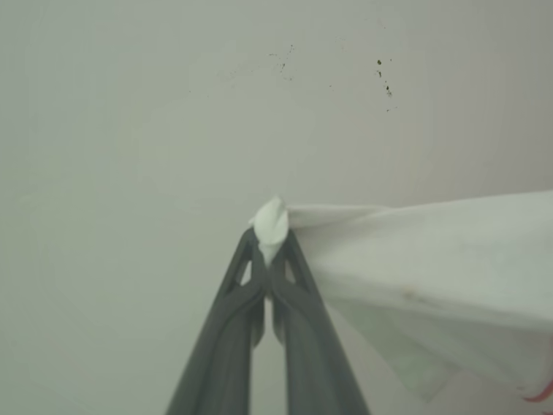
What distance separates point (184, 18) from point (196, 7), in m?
0.018 meters.
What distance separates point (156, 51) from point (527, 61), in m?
0.377 meters.
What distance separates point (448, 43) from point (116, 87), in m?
0.351 meters.
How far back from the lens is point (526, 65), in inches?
13.5 inches.
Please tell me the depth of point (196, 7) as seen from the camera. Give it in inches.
14.9 inches.
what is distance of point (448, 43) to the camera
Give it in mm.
366 millimeters.
